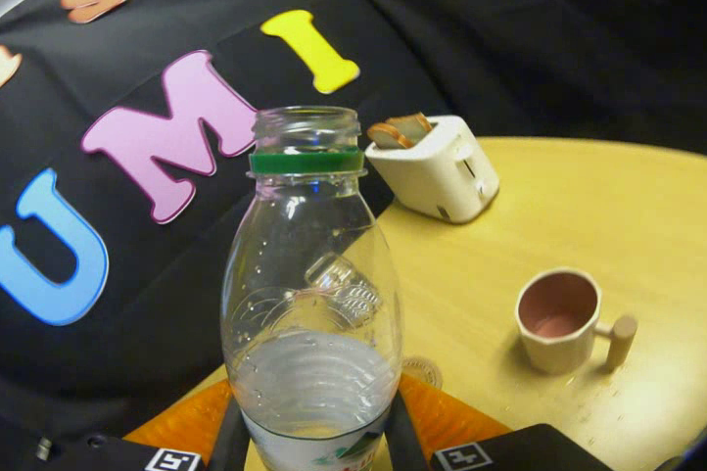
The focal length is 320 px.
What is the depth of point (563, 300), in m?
0.24
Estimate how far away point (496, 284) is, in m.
0.38
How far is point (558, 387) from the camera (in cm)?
21.3
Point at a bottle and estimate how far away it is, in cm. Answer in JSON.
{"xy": [308, 305], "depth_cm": 8.3}
